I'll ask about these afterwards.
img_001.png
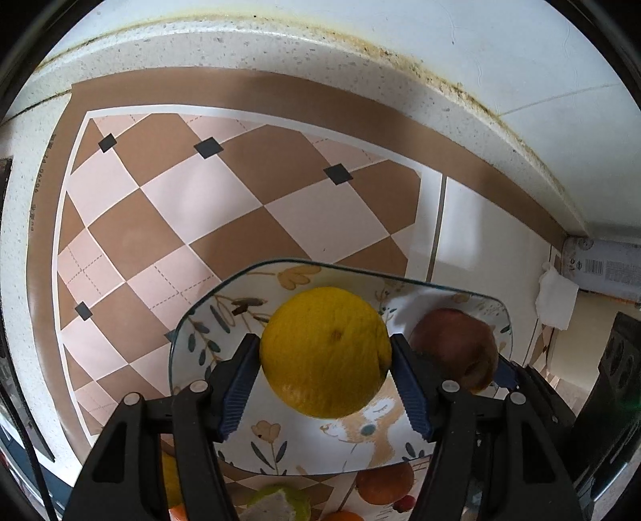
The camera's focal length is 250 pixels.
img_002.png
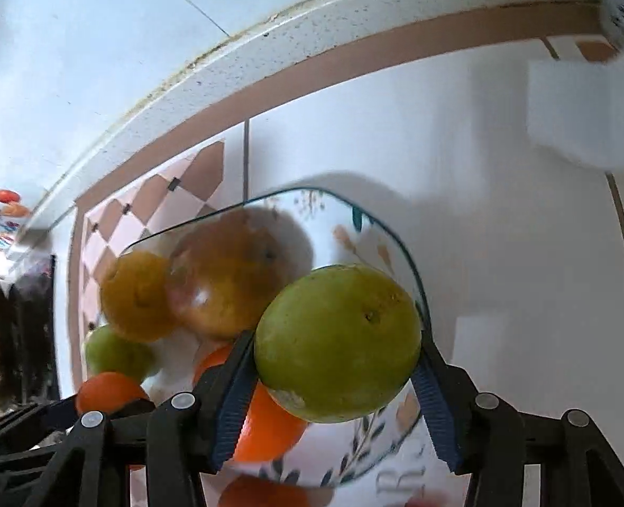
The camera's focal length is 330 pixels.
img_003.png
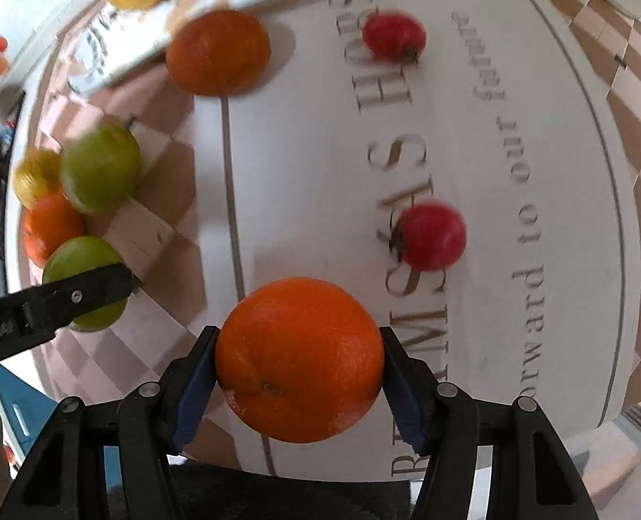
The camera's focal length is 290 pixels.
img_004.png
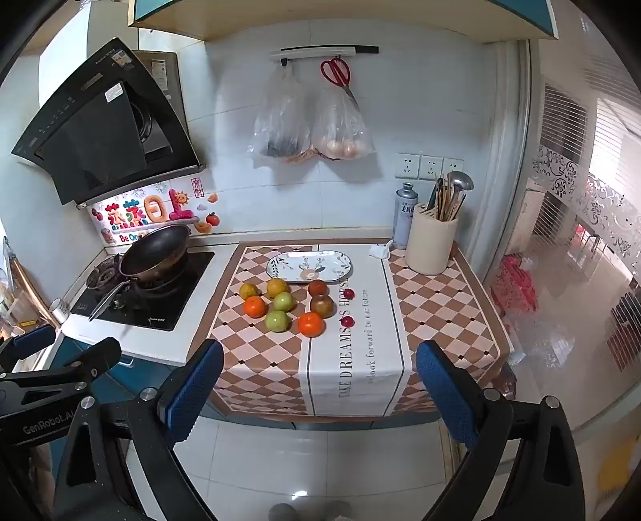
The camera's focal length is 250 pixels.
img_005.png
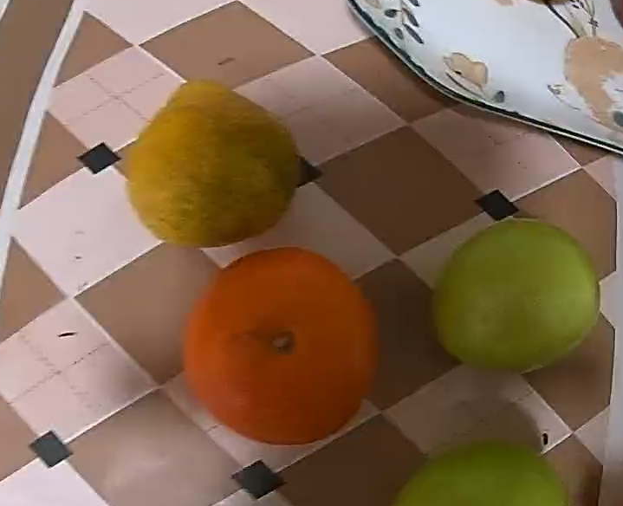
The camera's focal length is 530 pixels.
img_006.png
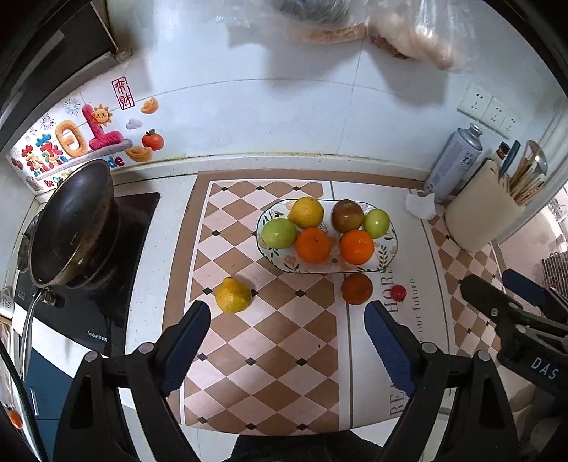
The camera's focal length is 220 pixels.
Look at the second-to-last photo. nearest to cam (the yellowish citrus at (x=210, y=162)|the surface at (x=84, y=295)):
the yellowish citrus at (x=210, y=162)
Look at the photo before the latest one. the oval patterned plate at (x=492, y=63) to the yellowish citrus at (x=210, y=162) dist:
0.15 metres
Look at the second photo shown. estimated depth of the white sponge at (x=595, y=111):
0.11 metres
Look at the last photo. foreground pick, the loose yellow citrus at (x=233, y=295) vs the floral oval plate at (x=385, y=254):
the loose yellow citrus
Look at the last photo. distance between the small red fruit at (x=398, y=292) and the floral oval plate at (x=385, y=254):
0.08 metres
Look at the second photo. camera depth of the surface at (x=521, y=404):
0.13 metres
